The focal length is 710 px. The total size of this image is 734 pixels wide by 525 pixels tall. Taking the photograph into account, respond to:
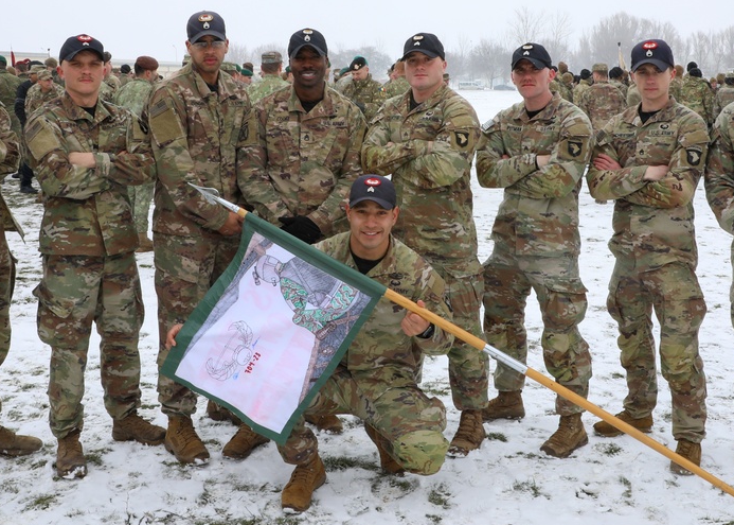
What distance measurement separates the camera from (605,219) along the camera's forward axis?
12255 millimetres

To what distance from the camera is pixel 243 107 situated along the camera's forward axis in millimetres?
4738

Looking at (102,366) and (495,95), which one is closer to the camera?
(102,366)

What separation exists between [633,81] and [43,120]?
3707 millimetres

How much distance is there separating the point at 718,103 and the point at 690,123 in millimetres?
12346

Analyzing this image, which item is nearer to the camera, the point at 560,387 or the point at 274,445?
the point at 560,387

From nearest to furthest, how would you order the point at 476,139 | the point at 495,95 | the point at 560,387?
the point at 560,387 < the point at 476,139 < the point at 495,95

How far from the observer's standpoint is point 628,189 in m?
4.33

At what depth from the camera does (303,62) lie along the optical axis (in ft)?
15.1

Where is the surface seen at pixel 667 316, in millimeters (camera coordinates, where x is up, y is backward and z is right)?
(-330, -4363, 1849)

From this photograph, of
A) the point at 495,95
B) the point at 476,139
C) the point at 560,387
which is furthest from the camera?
the point at 495,95

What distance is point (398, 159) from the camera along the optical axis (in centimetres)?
449

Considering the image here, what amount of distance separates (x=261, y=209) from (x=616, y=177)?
7.47 ft

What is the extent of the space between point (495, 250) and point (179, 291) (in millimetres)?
2131

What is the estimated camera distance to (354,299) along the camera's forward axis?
385 cm

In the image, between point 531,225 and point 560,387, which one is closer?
point 560,387

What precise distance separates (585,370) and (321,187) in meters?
2.08

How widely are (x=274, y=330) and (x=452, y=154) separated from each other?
5.08 feet

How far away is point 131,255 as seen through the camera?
15.2 feet

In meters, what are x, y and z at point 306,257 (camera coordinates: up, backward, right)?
(0.03, -3.87, -0.33)

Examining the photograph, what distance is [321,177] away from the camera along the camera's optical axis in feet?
15.5

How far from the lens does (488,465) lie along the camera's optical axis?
443cm

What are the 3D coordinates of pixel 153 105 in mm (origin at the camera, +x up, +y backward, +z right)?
(987, -4453, -1343)
